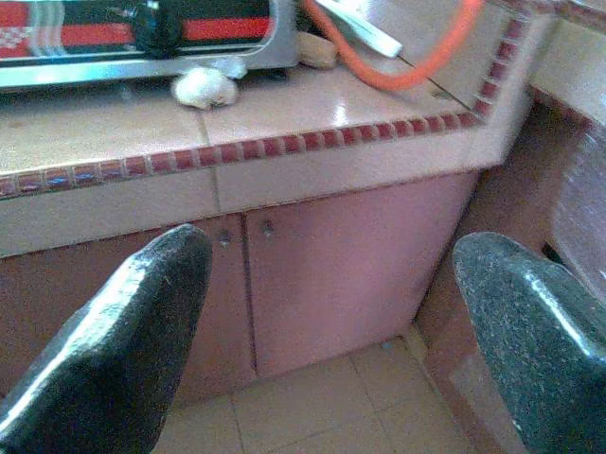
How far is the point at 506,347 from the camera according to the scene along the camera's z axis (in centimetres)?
7.7

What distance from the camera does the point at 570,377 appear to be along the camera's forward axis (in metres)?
0.06

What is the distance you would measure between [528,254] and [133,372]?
7.8 centimetres

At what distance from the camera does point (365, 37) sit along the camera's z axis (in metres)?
0.51

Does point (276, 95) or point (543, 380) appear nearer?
point (543, 380)

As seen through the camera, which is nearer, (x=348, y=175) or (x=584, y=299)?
(x=584, y=299)

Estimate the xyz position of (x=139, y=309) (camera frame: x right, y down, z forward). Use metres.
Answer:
(-0.027, 0.015, 0.063)

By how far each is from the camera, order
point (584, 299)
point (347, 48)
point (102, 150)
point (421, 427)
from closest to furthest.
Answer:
1. point (584, 299)
2. point (102, 150)
3. point (347, 48)
4. point (421, 427)

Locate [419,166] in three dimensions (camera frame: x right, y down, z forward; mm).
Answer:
(131, -58, 425)

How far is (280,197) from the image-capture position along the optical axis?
0.38 m

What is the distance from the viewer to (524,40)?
359 millimetres

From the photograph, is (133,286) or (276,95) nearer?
(133,286)

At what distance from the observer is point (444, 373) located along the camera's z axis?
0.80 m

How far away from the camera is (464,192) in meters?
0.58

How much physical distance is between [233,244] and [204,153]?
0.19 metres

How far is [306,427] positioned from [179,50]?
2.512ft

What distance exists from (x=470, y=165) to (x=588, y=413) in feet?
1.43

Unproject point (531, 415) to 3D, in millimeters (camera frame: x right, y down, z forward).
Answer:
(42, 36, 70)

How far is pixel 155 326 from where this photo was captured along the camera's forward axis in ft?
0.22

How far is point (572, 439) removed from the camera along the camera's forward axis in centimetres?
6.1

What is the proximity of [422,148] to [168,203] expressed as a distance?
0.26 m

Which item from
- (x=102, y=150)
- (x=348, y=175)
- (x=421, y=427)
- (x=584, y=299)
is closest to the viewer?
(x=584, y=299)

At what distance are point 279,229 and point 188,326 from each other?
0.42m
